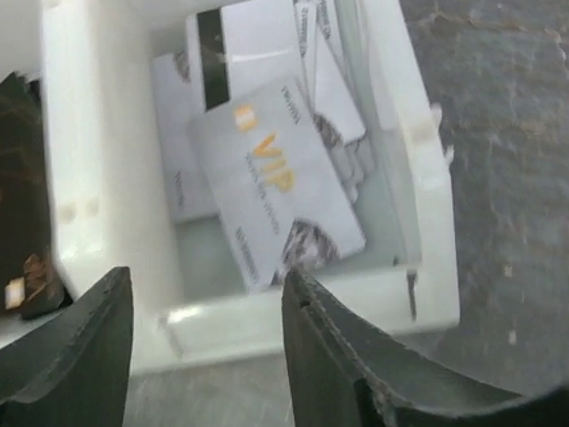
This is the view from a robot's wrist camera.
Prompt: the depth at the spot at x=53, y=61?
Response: 20.8 cm

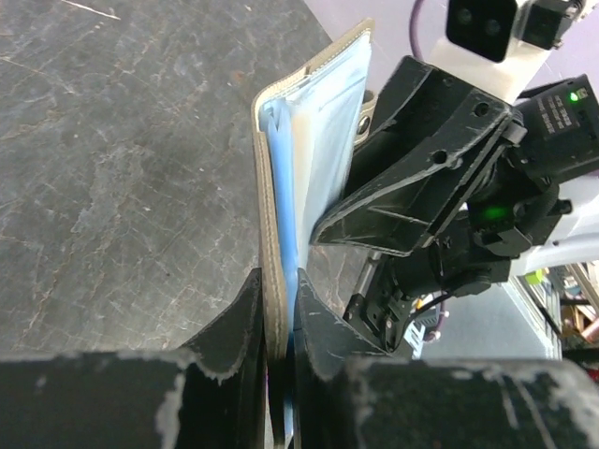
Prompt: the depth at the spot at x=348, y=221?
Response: 21.1 cm

